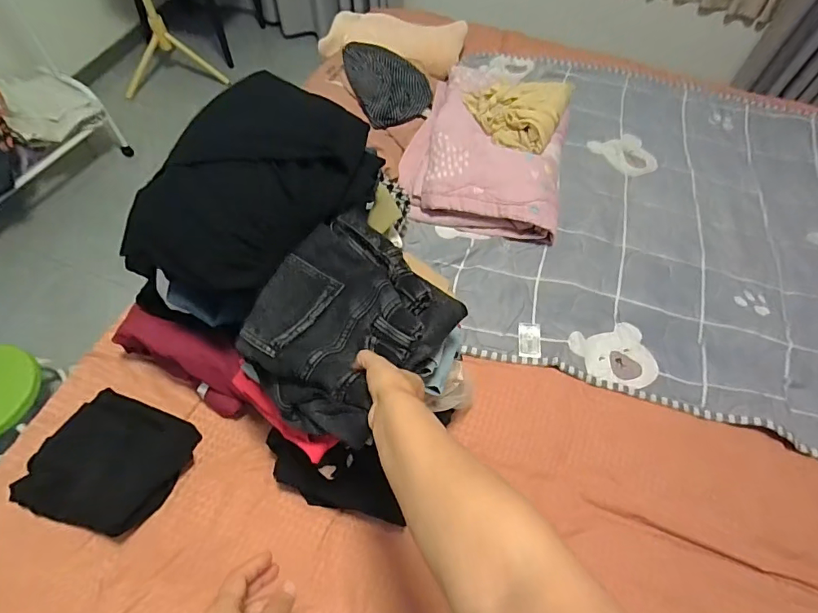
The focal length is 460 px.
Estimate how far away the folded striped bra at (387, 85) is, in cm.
105.9
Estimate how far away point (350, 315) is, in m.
0.556
